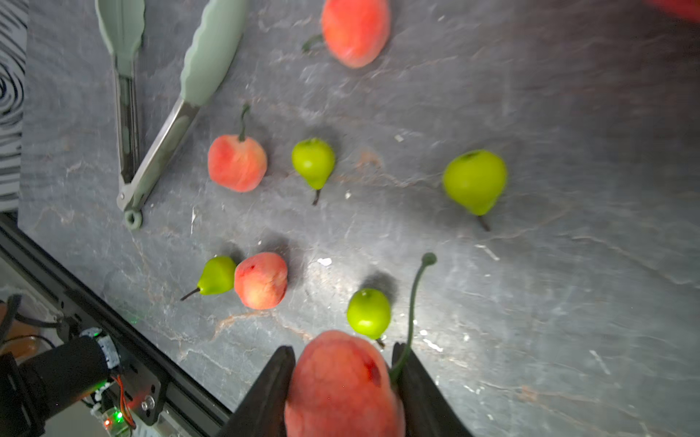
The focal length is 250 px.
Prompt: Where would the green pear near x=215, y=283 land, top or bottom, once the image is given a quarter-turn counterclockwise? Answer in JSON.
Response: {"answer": "bottom"}

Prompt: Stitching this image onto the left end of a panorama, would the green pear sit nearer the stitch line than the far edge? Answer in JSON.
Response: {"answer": "no"}

